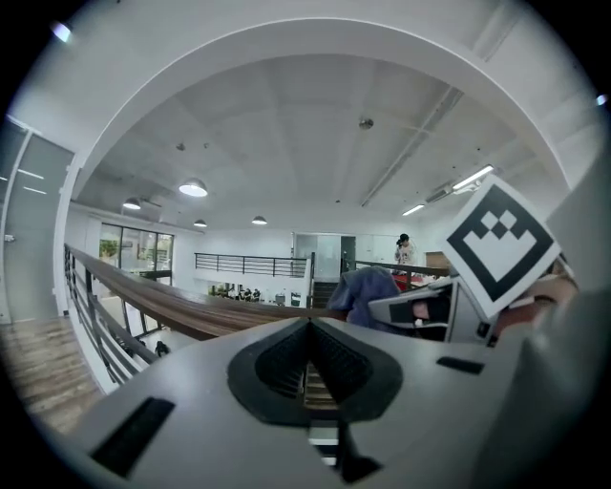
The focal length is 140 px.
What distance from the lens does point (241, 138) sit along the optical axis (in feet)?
8.636

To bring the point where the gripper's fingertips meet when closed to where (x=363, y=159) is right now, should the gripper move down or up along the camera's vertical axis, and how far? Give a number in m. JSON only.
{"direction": "up", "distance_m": 2.326}

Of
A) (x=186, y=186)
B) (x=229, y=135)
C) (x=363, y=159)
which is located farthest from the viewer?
(x=363, y=159)

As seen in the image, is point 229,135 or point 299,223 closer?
point 229,135

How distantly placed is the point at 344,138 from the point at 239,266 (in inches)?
263.70

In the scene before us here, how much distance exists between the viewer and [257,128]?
7.966 feet

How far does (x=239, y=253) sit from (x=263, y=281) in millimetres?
1896

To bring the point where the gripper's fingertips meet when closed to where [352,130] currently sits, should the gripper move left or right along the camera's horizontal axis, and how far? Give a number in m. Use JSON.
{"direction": "right", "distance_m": 0.896}

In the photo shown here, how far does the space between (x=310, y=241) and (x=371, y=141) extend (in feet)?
20.156

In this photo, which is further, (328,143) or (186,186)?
(328,143)

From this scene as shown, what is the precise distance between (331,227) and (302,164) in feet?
10.505

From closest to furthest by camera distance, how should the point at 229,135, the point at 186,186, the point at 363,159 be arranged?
the point at 186,186 → the point at 229,135 → the point at 363,159

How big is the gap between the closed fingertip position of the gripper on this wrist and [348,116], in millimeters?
3240

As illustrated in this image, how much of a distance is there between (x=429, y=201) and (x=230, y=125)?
5455 mm

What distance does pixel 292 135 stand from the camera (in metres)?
2.688

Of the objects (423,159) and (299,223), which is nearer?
(423,159)

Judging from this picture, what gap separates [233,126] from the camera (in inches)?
89.29

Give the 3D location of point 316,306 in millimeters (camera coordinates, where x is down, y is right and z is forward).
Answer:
(2233, 291, 5102)

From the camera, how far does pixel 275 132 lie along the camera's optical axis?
8.482 feet

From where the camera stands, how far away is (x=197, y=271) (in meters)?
6.700

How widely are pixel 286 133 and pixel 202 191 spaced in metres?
2.087

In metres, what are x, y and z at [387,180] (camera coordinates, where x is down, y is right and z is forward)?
(-1.960, 2.364, 3.826)

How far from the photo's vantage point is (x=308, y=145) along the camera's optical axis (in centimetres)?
301.5

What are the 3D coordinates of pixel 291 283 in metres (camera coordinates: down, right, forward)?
(1.697, -0.769, 6.401)

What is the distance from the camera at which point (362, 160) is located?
3.383 metres

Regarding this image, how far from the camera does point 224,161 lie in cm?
337.6

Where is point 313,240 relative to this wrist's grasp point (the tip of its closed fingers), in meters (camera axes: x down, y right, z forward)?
(-0.380, 0.282, 8.191)
